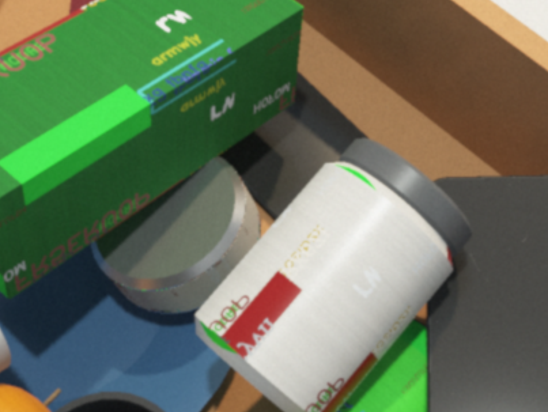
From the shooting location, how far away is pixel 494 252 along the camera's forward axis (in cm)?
52.2

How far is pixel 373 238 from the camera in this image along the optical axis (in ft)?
1.519

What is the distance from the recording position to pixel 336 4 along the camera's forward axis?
2.079 feet

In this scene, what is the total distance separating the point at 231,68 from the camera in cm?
53.7

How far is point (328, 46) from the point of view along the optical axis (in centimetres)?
67.0
